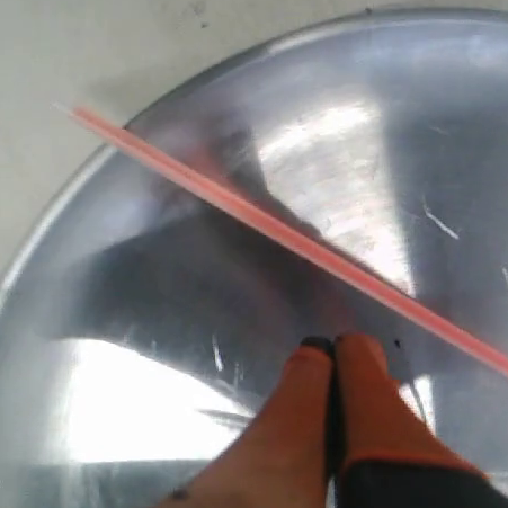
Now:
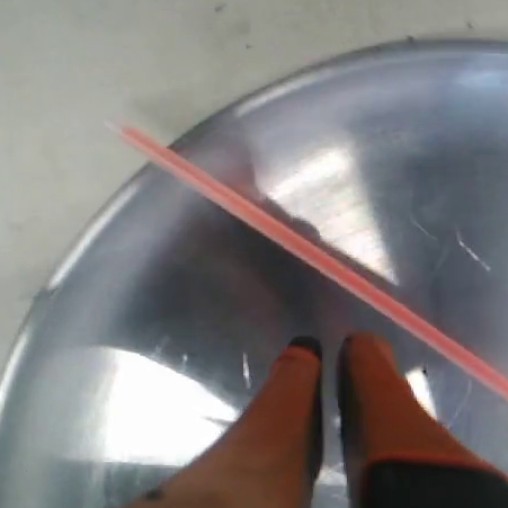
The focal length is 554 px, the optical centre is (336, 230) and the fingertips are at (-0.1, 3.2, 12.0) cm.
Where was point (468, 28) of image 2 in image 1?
out of view
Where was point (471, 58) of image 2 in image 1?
[434, 24]
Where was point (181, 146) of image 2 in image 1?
[137, 127]
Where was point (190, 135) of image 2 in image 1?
[146, 115]
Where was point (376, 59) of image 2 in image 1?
[340, 28]
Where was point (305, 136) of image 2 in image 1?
[268, 112]
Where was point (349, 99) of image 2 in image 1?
[313, 71]
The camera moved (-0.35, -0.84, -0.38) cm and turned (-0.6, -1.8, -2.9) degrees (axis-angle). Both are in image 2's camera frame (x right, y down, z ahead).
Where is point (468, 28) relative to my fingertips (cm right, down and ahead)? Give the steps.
Match in image 1: out of view, so can't triangulate
Estimated depth ≈ 16.9 cm
Right of the camera = (x − centre x) × depth / focal length = (468 − 336) × 16.9 / 554 = 4.0 cm
Down from the camera = (y − centre y) × depth / focal length = (28 − 230) × 16.9 / 554 = -6.2 cm
Offset = (right, down, depth) − fingertips = (4.0, -6.2, 16.9) − (-0.1, 3.2, 12.0) = (4.1, -9.4, 4.9) cm
Between the fingers? no
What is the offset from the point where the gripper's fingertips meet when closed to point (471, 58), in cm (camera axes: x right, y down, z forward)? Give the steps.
Match in image 1: (434, 24)
Lens distortion: small
With the camera's turn undone = (434, 24) rotated by (0.6, 1.8, 2.9) degrees = (463, 22)
Disparity in y = 22 − 58 = -36 px
Pixels from centre = 22 − 230 = -208 px
Depth = (focal length × move down − pixels from centre × move ahead) / disparity = (554 × (-0.84) − (-208) × (-0.38)) / (-36) = (-465.36 − 79.04) / (-36) = -544.4 / (-36) = 15.1 cm
Right of the camera = (x − centre x) × depth / focal length = (471 − 336) × 15.1 / 554 = 3.7 cm
Down from the camera = (y − centre y) × depth / focal length = (58 − 230) × 15.1 / 554 = -4.7 cm
Offset = (right, down, depth) − fingertips = (3.7, -4.7, 15.1) − (-0.1, 3.2, 12.0) = (3.8, -7.9, 3.1) cm
Between the fingers? no
